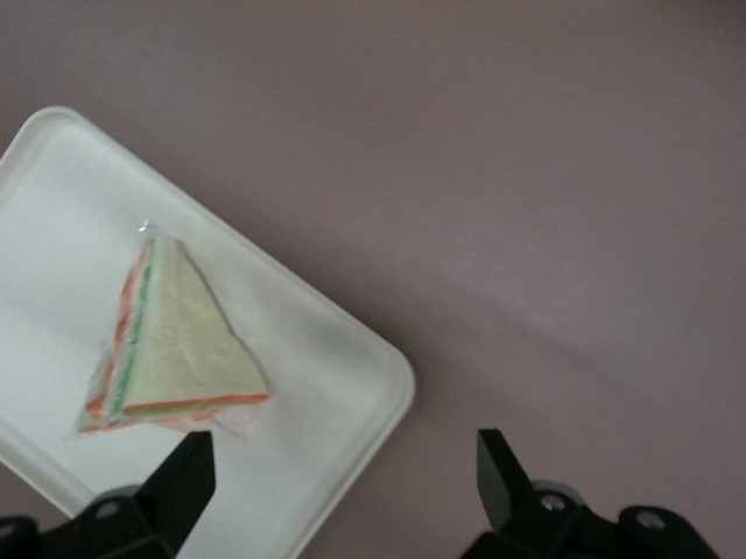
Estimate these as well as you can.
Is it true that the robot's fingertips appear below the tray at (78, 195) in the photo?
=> Yes.
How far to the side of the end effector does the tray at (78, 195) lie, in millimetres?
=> Roughly 238mm to the left.
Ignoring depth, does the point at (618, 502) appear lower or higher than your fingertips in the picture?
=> In the picture, the point at (618, 502) appears lower than the fingertips.
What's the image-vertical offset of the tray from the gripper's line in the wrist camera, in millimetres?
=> Go 95mm up.
